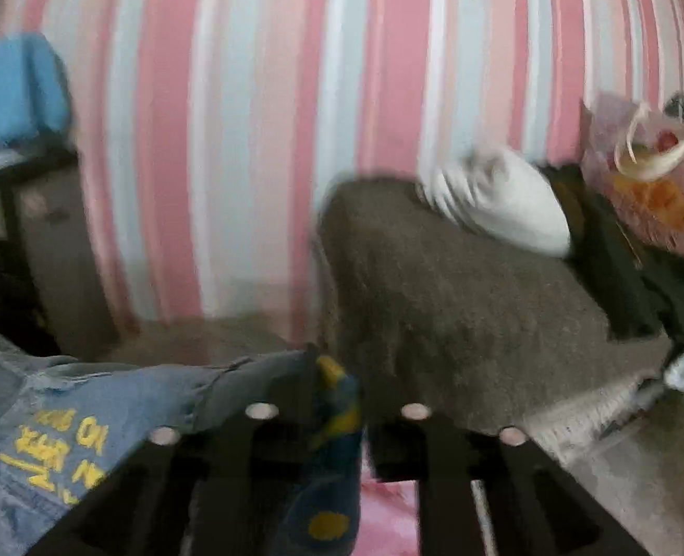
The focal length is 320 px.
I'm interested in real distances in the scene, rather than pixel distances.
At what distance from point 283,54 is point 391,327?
58.6 cm

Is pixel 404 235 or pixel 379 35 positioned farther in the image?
pixel 379 35

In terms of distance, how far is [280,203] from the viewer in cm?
70.2

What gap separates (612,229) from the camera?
379mm

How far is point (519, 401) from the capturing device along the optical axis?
1.113 feet

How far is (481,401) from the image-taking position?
326 mm

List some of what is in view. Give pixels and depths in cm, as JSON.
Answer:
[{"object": "brown-draped furniture", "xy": [441, 278], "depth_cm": 36.8}]

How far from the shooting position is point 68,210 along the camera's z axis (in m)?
0.551

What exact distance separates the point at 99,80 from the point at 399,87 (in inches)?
28.48

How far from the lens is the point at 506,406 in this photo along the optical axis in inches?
13.10

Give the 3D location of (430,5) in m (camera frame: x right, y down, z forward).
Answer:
(0.205, -0.612, 0.511)

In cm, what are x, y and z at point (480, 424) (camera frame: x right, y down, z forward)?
(16.9, 17.9, 33.5)

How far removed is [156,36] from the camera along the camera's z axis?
47.6cm

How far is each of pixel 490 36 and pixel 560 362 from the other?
0.725 meters

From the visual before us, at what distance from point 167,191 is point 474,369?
71.5 centimetres

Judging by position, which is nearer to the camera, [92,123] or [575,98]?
[92,123]

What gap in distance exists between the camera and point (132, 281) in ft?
2.466
